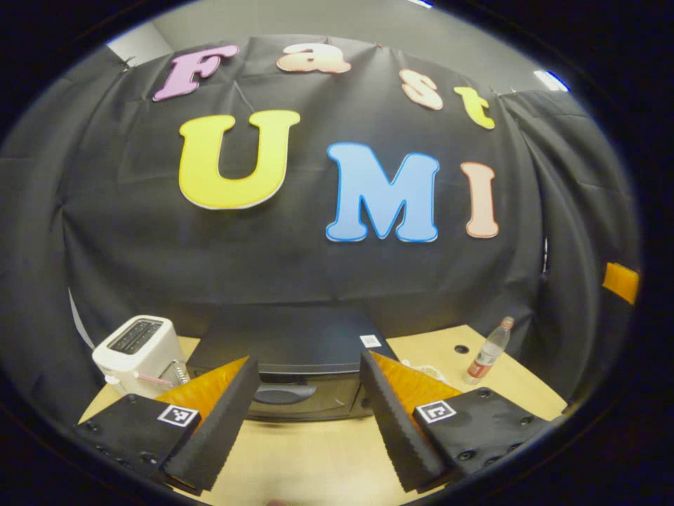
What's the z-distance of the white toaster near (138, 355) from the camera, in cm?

about 25.8 cm

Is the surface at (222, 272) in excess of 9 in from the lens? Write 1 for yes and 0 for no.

1

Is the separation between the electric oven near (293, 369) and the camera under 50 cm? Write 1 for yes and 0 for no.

1

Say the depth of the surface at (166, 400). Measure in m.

about 0.062 m

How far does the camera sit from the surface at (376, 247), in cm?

about 64.7 cm

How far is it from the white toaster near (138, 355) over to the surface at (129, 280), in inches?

about 15.4 in

